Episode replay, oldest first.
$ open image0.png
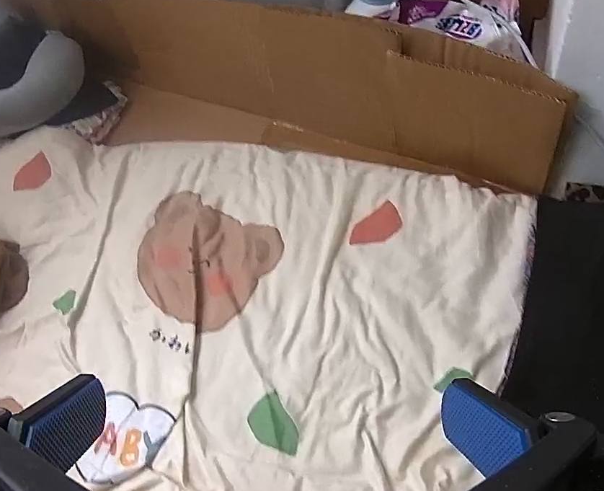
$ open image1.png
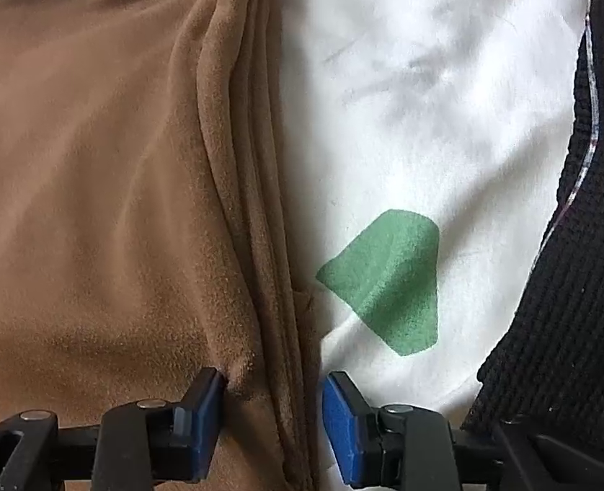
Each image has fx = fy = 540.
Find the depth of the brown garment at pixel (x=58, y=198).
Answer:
Judging by eye, the brown garment at pixel (x=58, y=198) is 21.2 cm from the camera.
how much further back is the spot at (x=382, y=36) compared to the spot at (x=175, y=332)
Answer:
In this image, the spot at (x=382, y=36) is behind the spot at (x=175, y=332) by roughly 7.8 cm.
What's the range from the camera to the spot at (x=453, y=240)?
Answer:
The range from the camera to the spot at (x=453, y=240) is 17.6 cm.
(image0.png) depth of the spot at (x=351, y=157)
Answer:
In camera coordinates, the spot at (x=351, y=157) has a depth of 81.6 cm.
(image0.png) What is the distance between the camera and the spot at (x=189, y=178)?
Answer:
The spot at (x=189, y=178) is at a depth of 80.6 cm.
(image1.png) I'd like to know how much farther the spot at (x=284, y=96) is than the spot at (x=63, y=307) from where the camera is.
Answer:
The depth of the spot at (x=284, y=96) exceeds that of the spot at (x=63, y=307) by 5.8 cm.
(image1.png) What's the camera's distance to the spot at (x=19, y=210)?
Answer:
The spot at (x=19, y=210) lies at roughly 20.7 cm from the camera.
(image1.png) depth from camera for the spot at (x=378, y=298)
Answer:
The scene depth at the spot at (x=378, y=298) is 17.2 cm.
